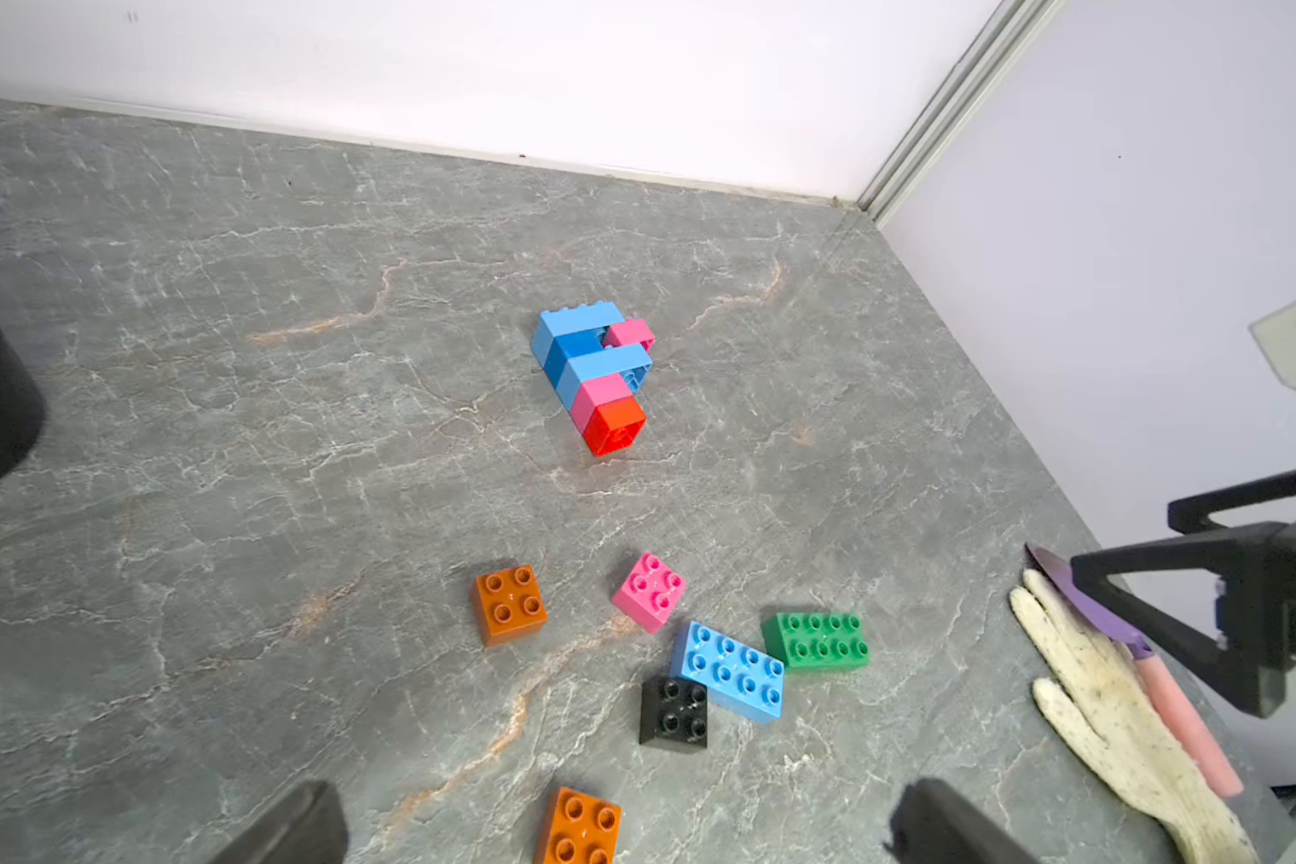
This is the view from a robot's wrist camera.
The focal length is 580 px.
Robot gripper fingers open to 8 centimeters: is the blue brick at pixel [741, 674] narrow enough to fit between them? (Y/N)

Y

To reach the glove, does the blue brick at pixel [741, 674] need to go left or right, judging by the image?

right

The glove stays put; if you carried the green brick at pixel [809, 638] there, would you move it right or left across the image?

right

